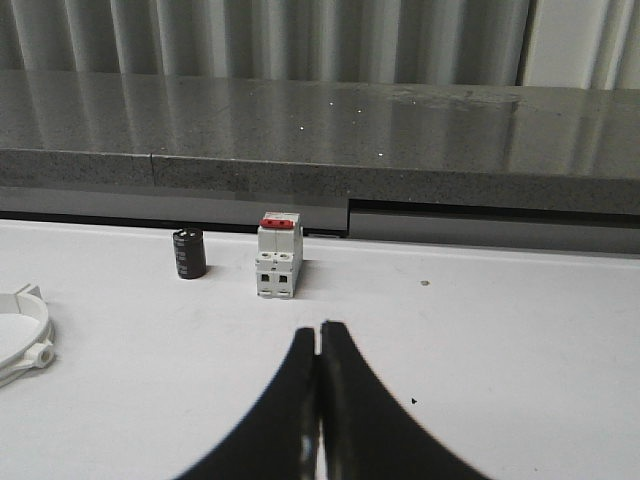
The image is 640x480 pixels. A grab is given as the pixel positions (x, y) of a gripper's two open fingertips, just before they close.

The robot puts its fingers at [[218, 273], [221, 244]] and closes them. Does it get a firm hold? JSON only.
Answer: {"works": false, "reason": "slips"}

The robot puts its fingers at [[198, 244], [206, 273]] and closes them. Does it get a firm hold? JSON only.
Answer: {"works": true}

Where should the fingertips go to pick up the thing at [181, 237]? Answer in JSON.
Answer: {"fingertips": [[165, 263], [215, 256]]}

